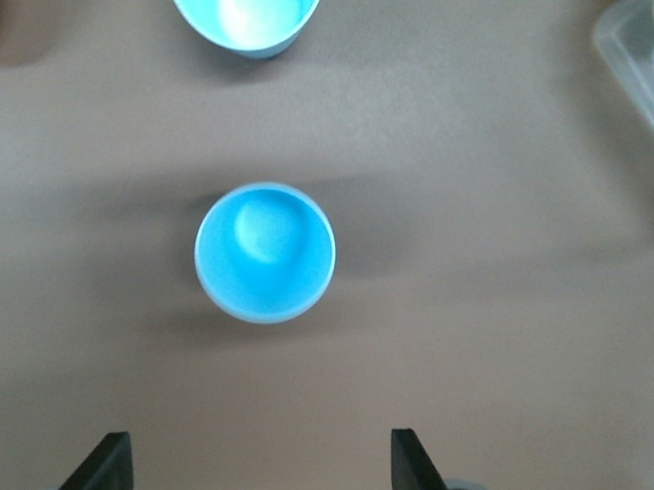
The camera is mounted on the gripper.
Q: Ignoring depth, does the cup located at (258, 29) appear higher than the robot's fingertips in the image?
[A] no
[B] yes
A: B
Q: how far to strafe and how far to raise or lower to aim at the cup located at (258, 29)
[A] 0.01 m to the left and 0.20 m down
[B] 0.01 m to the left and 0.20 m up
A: B
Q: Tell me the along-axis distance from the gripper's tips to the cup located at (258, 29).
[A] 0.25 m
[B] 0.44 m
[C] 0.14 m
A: C
